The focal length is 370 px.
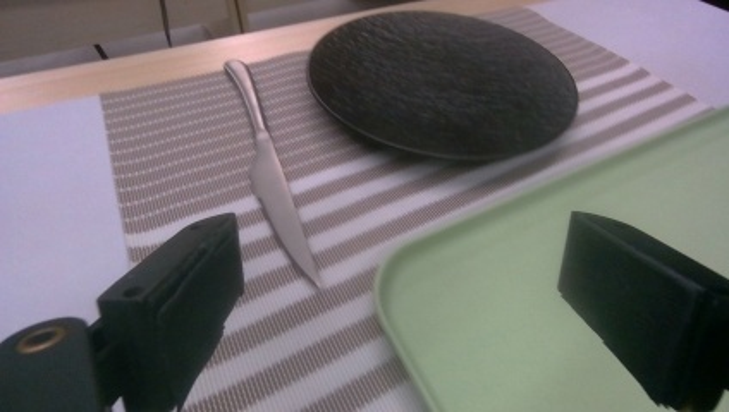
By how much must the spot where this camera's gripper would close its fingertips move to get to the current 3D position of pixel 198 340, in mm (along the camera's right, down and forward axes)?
(-42, 19, -41)

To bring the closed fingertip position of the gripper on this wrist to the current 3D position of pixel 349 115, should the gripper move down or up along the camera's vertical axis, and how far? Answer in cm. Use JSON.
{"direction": "up", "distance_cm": 6.9}

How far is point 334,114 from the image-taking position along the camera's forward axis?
24.6cm

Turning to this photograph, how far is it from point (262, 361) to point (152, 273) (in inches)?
4.56

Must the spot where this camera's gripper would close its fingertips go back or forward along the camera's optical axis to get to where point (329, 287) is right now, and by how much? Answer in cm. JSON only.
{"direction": "forward", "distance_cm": 7.8}

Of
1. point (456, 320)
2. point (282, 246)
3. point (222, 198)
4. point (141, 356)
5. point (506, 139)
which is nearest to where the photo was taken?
point (141, 356)

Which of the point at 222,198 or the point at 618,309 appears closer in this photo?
the point at 618,309

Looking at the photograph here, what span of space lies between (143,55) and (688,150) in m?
0.484

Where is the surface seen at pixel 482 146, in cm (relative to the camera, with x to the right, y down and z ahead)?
(7.7, -3.9, 24.5)

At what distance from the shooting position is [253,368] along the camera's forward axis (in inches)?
6.47

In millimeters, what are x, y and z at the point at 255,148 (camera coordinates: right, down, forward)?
(-75, -40, 257)

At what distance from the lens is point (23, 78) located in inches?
13.10

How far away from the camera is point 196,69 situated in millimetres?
354

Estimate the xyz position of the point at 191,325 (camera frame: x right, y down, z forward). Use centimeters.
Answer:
(-3.3, 2.2, 7.0)

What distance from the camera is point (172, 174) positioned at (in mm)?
237

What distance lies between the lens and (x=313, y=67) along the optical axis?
28.4cm

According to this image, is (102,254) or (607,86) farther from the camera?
(607,86)

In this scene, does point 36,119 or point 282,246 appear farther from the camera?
point 36,119

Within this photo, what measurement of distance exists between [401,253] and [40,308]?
0.176 meters

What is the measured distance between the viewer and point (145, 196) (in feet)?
0.734

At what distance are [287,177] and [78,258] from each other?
0.120 m

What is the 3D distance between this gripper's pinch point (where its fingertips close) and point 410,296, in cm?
8.5

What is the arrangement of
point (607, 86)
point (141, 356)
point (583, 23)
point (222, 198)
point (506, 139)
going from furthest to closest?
point (583, 23)
point (607, 86)
point (506, 139)
point (222, 198)
point (141, 356)

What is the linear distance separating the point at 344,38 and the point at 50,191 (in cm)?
23.8

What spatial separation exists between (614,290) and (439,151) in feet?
0.536

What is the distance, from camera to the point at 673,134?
0.279 meters

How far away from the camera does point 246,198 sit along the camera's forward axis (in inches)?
8.94
